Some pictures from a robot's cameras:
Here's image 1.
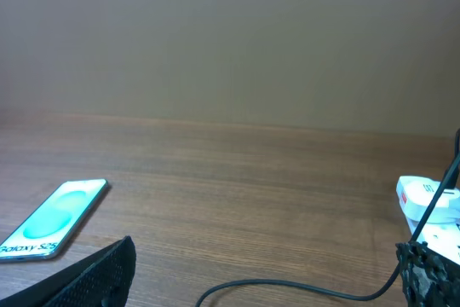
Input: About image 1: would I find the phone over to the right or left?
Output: left
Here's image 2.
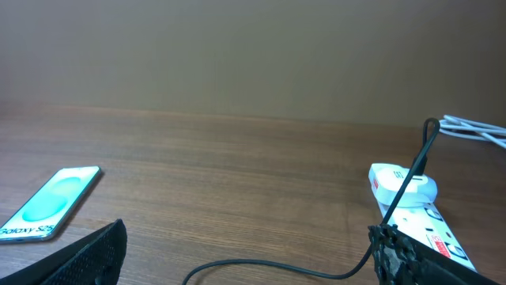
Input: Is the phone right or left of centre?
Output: left
